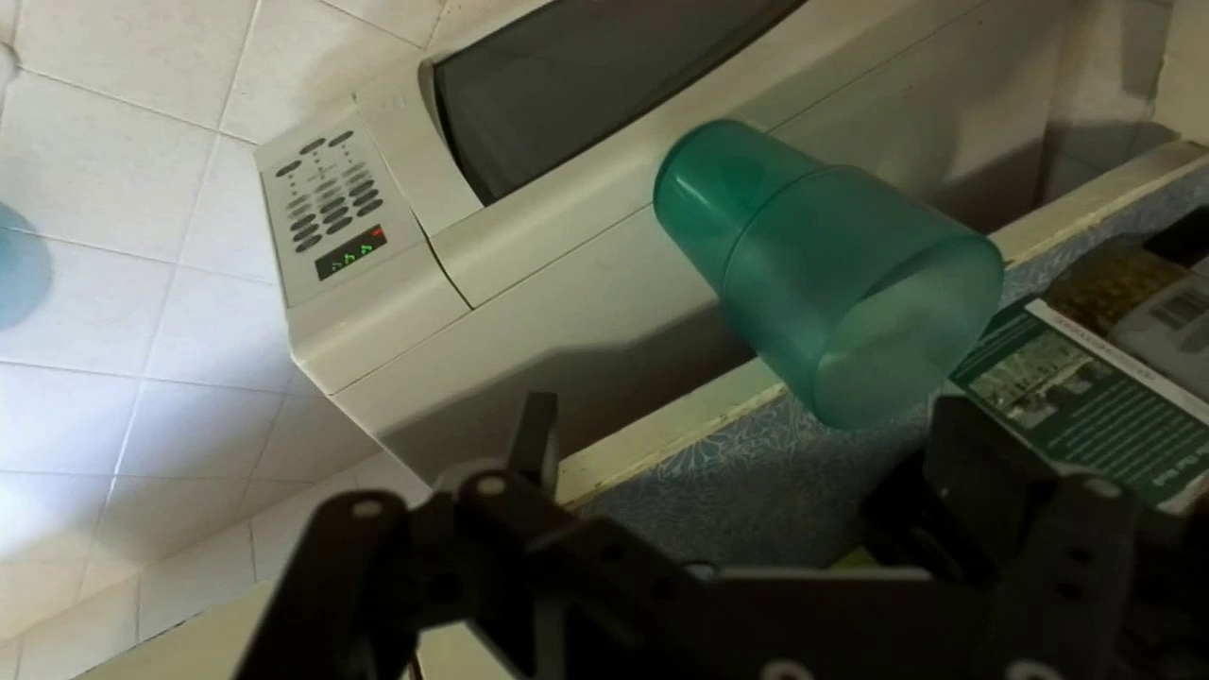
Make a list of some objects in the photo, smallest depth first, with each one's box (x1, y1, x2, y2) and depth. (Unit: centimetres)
- green plastic cup: [654, 121, 1003, 429]; 23.3 cm
- green box: [951, 298, 1209, 513]; 31.5 cm
- white microwave oven: [256, 0, 1063, 481]; 32.6 cm

